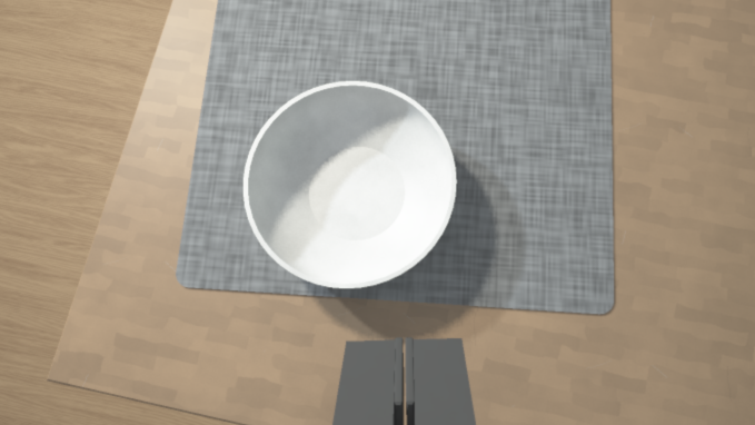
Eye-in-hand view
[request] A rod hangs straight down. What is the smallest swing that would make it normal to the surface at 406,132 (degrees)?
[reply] 38
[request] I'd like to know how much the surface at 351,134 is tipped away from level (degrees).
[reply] 26
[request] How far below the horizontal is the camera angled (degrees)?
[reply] 78
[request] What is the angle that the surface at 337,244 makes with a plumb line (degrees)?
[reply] 66
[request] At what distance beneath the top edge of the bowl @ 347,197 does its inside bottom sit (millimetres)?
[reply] 34
